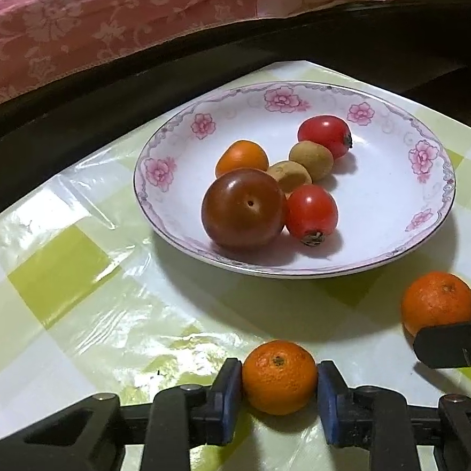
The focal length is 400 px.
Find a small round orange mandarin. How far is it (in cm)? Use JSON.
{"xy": [280, 375], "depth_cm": 13.7}
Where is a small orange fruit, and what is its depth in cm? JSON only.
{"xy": [242, 157], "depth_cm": 21.6}
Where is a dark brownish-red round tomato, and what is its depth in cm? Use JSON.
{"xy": [242, 208], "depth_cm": 17.5}
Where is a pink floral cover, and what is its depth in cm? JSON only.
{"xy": [61, 12], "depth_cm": 20.1}
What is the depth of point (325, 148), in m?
0.228
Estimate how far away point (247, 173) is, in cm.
18.2
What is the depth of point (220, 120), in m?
0.262
